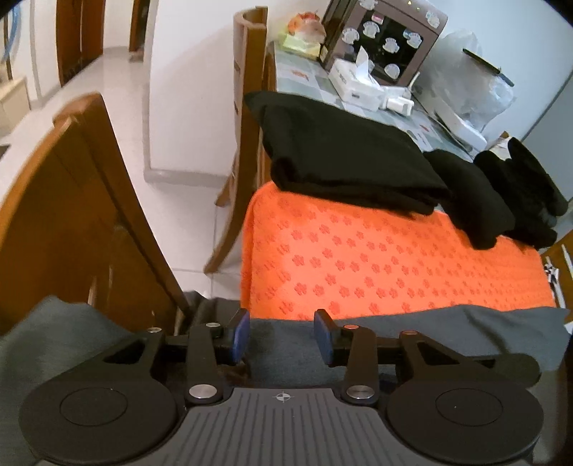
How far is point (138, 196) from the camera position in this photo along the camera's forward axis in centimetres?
115.4

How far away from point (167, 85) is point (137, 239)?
35.97 inches

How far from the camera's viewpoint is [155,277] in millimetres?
300

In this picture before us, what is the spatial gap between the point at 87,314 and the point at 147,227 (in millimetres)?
200

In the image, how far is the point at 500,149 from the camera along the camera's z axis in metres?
0.98

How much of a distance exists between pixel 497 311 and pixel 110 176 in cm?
50.0

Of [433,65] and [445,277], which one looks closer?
[445,277]

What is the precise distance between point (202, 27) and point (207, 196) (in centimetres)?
79.4

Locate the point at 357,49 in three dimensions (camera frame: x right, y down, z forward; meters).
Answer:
(0.205, -0.559, 0.574)

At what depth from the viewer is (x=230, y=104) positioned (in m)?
0.95

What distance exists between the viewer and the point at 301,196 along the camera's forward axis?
1.001 feet

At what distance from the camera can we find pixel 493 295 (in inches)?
13.43

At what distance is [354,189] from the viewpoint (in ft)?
1.00

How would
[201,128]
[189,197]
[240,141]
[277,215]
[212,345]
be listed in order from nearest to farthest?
[212,345], [277,215], [240,141], [201,128], [189,197]

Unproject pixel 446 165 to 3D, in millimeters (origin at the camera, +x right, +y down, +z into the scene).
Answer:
(289, -151, 400)

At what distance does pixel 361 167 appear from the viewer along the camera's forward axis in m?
0.31

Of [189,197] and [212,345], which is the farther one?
[189,197]

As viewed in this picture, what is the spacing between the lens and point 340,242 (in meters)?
0.29

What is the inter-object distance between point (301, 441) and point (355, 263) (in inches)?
9.77

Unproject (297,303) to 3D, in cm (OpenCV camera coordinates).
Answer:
(1.2, 4.6, 23.4)

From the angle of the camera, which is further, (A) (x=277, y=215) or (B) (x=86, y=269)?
(A) (x=277, y=215)

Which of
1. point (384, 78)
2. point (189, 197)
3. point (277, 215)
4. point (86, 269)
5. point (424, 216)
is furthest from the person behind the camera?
point (189, 197)

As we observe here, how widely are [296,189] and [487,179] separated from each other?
19.88 inches
